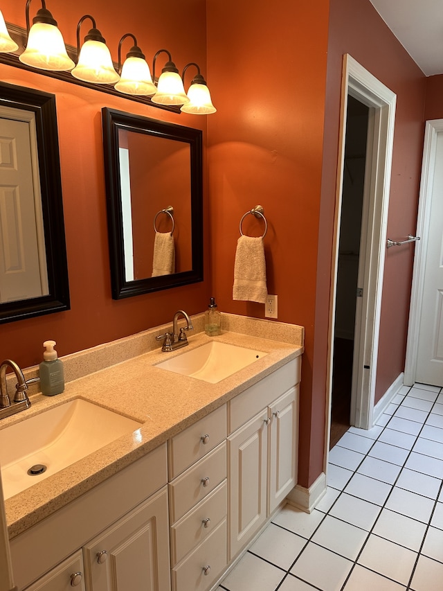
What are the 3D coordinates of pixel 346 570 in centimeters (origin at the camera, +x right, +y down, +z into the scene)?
(53, 117, 179)

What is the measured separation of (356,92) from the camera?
2205 millimetres

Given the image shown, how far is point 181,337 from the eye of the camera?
204cm

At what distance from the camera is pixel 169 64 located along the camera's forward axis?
1.70m

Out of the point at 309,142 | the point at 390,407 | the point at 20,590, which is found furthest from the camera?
the point at 390,407

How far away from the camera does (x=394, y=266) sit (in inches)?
117

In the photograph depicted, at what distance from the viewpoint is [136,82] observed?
1573 millimetres

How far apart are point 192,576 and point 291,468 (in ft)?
2.47

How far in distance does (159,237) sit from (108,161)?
0.43 meters

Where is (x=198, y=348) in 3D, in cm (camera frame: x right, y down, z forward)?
(-11, 26, 204)

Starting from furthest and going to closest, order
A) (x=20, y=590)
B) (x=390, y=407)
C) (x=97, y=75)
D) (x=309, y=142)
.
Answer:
(x=390, y=407), (x=309, y=142), (x=97, y=75), (x=20, y=590)

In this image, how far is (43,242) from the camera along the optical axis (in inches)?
58.5

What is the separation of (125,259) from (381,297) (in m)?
1.78

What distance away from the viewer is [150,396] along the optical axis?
148 cm

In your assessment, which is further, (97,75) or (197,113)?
(197,113)

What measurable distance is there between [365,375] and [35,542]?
233cm

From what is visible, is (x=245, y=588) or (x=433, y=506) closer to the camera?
(x=245, y=588)

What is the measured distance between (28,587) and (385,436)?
2.44m

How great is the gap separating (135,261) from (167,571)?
3.84ft

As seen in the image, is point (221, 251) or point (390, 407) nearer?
point (221, 251)

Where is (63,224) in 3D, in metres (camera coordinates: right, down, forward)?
(-0.58, -0.26, 1.53)

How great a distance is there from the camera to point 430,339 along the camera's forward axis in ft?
11.6

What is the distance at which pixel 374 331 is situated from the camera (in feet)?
8.97
